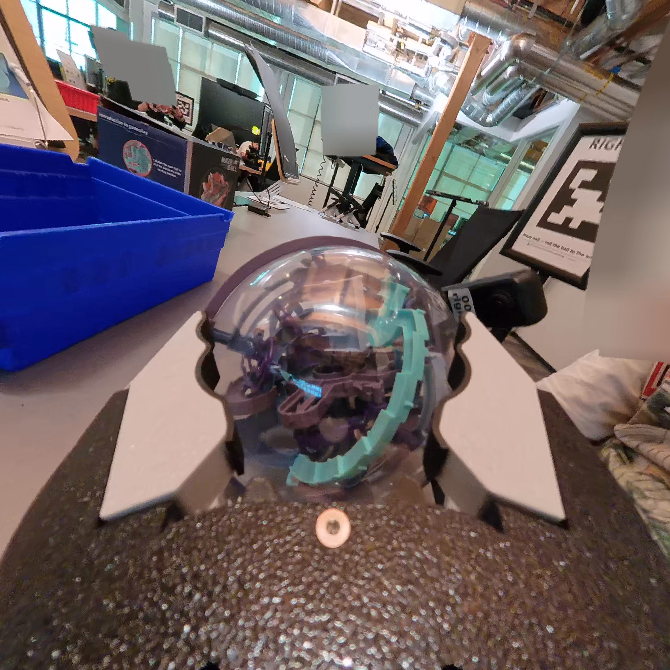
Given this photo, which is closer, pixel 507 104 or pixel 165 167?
pixel 165 167

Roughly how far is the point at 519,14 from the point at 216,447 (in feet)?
14.295

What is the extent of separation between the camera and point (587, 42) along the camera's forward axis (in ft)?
8.058

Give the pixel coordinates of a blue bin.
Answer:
(91, 254)

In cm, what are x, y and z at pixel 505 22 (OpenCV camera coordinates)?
(161.3, -296.6, 266.5)

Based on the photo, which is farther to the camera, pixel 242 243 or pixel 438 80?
pixel 438 80

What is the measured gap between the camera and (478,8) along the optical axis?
2646mm

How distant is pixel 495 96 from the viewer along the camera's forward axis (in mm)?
3666

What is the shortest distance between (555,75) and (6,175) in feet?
13.506

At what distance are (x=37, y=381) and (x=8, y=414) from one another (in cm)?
3.1

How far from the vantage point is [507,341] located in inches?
140.15

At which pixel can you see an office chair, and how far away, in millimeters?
(471, 243), 1273 millimeters

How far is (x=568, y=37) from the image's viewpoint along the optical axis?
8.082 ft

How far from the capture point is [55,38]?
16.250 feet

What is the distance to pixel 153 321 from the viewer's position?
297 millimetres

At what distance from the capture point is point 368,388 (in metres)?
0.129

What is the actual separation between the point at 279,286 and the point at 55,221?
423mm

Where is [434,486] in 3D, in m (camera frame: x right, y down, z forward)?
(0.079, 0.121, 0.225)

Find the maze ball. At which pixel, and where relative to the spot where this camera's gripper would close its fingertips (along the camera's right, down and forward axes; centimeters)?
(326, 362), offset (-0.4, 2.7, -2.3)

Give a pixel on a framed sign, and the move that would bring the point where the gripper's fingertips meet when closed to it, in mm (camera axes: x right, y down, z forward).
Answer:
(565, 202), offset (533, -291, 498)

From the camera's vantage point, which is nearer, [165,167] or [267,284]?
[267,284]

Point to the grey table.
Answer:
(282, 225)
